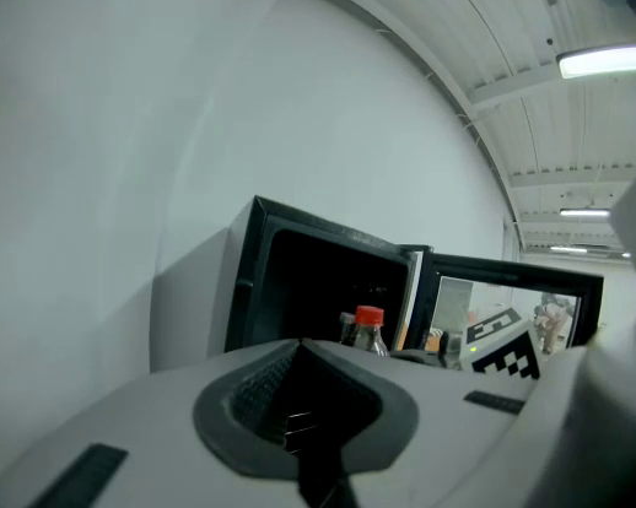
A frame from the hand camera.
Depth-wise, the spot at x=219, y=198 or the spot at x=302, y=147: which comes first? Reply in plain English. The spot at x=219, y=198 is nearer the lens.
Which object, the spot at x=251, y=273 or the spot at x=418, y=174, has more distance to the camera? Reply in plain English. My answer is the spot at x=418, y=174.
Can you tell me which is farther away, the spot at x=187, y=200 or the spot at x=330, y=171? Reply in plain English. The spot at x=330, y=171.
